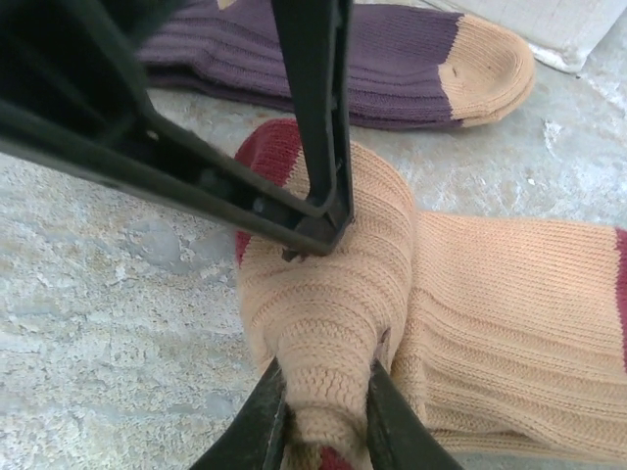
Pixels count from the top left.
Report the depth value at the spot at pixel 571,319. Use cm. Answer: 11.9 cm
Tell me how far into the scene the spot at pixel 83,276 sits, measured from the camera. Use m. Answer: 0.127 m
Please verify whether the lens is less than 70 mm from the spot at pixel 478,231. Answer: no
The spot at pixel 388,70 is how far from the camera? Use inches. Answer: 7.3 in
